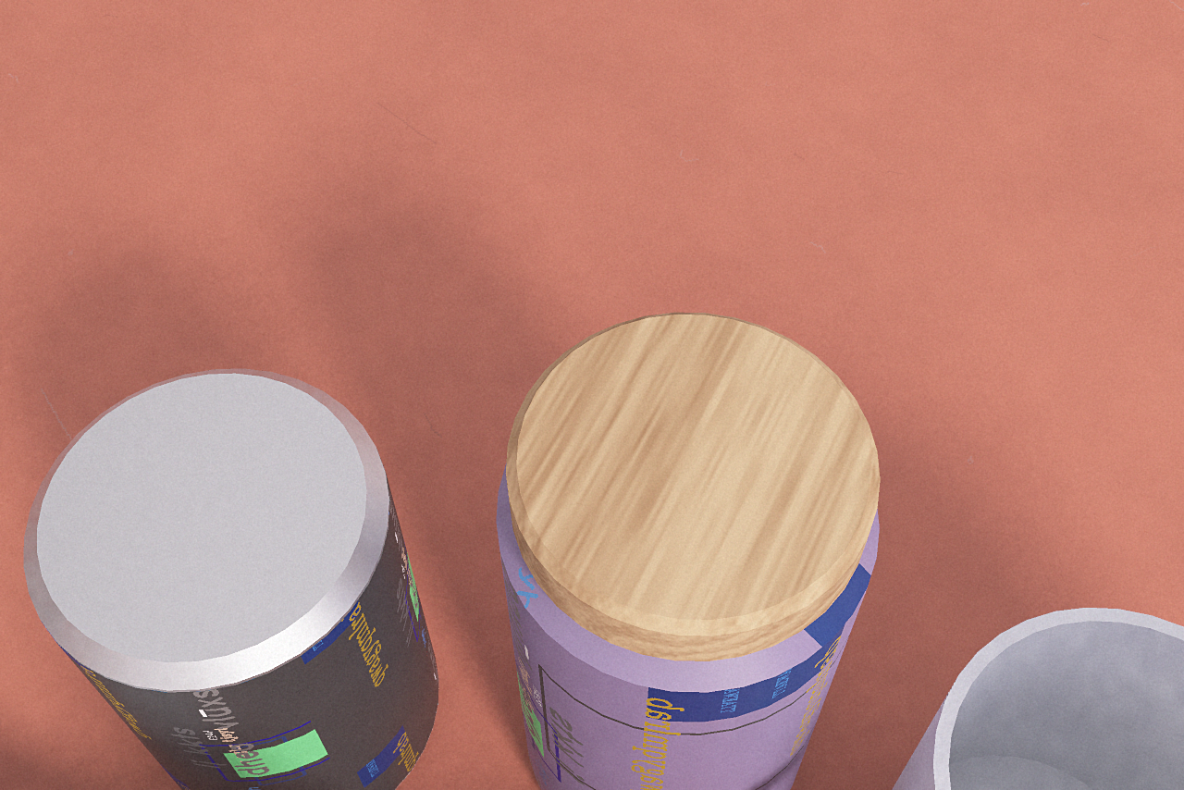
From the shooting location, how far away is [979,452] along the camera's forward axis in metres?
0.409

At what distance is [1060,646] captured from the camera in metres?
0.293

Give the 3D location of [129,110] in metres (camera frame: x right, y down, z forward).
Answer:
(-0.166, -0.102, 0.489)

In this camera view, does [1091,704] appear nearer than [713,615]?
No

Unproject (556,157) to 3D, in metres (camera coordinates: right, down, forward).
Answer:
(-0.012, -0.083, 0.476)

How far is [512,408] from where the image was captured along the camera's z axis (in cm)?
41.9

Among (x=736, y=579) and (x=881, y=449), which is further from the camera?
(x=881, y=449)

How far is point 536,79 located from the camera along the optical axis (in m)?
0.497

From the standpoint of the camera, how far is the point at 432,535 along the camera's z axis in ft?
1.298

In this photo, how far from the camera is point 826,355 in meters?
0.429

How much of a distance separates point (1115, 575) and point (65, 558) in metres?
0.279

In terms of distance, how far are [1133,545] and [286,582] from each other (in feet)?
0.818

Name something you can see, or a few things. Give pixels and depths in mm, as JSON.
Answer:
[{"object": "can", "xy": [239, 585], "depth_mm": 267}]

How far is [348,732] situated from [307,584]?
5.4 centimetres

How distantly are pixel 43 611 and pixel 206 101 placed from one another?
271mm

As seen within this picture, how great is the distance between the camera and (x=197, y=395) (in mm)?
291

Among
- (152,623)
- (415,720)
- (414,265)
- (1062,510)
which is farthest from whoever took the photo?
(414,265)

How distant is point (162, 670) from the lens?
10.17 inches
